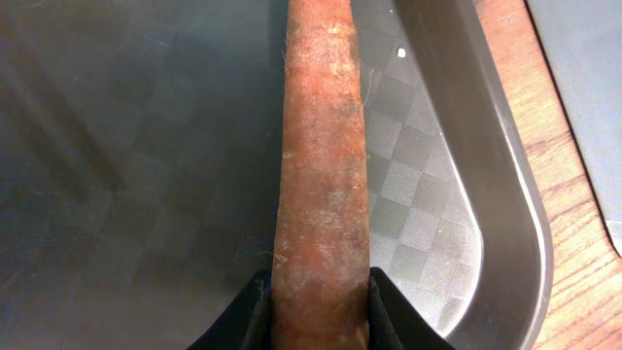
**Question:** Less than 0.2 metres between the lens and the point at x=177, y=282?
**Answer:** Yes.

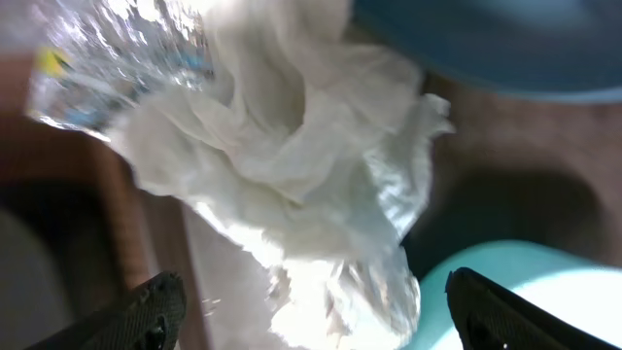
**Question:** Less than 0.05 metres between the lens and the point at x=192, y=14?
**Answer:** No.

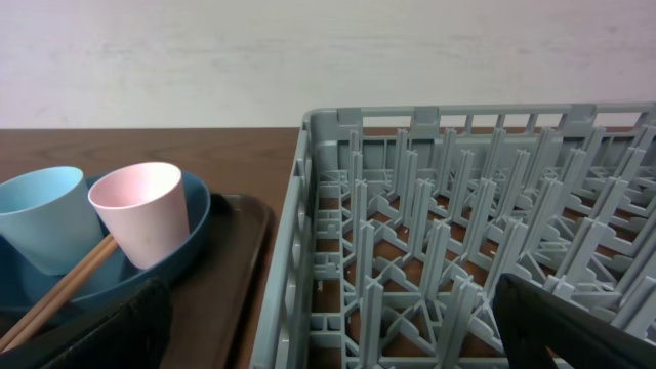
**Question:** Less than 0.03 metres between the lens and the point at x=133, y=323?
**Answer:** No.

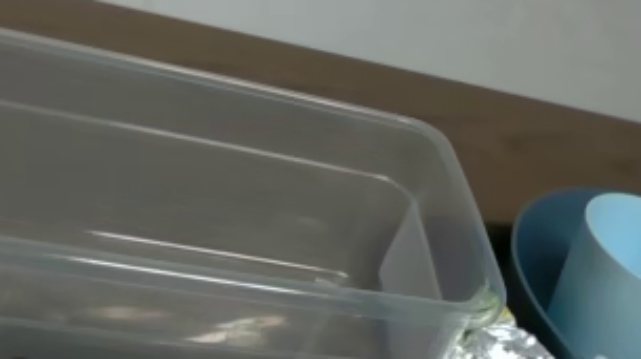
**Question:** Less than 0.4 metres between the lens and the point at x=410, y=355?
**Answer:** Yes.

